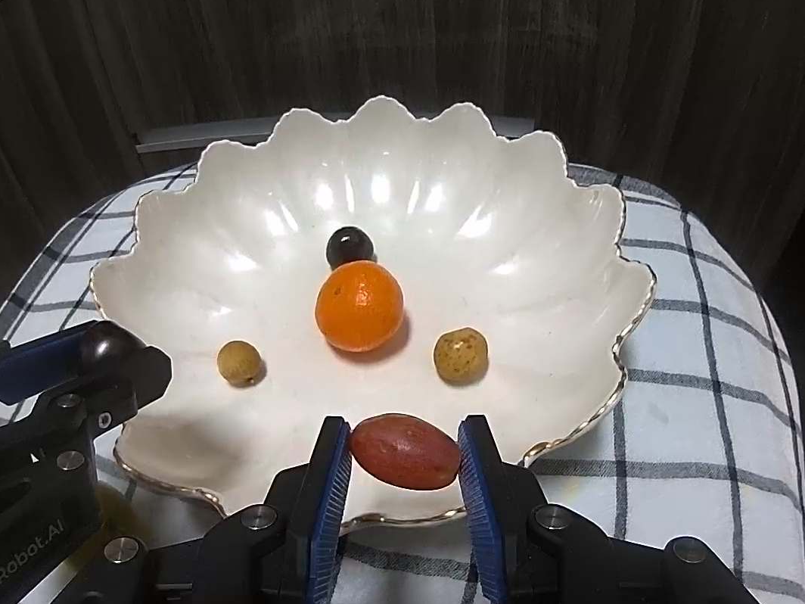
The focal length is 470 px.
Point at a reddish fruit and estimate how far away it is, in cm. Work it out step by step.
Position in the image: (403, 451)
Edge pixels: (396, 487), (413, 416)
Size in pixels = sqrt((413 - 396)**2 + (487 - 416)**2) = 73 px
Actual size ~ 1.8 cm
Depth = focal length * actual size / size in pixels = 470 * 1.8 / 73 = 11.6 cm
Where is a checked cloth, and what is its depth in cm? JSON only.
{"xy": [694, 412], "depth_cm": 20.6}
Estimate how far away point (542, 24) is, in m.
0.420
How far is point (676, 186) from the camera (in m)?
0.533
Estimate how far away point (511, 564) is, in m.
0.065
